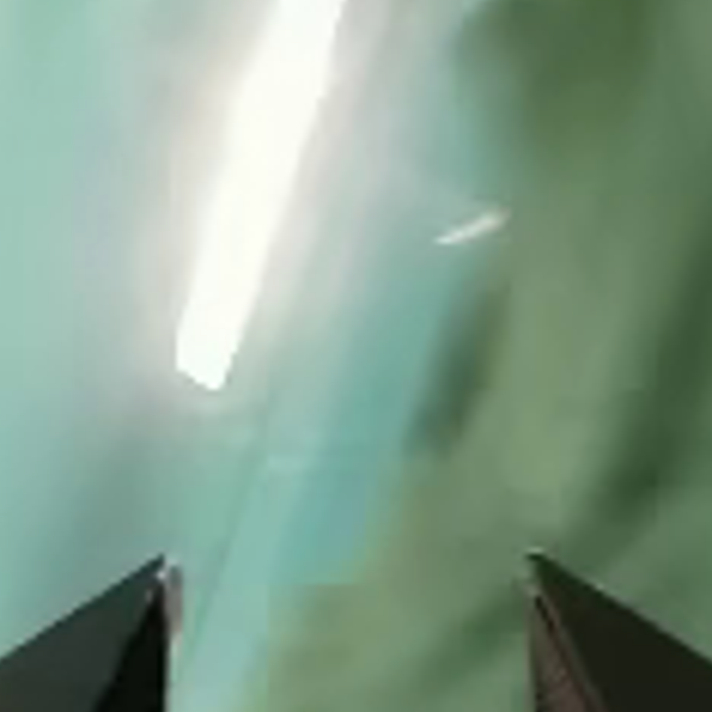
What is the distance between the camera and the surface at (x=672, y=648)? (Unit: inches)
Depth: 6.4 in.
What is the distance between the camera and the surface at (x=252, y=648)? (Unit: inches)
Depth: 15.4 in.
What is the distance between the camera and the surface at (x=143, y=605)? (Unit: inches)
Depth: 6.9 in.
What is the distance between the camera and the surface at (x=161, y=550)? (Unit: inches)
Depth: 16.3 in.
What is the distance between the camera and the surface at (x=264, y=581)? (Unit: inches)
Depth: 15.2 in.
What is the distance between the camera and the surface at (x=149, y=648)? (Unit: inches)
Depth: 7.0 in.
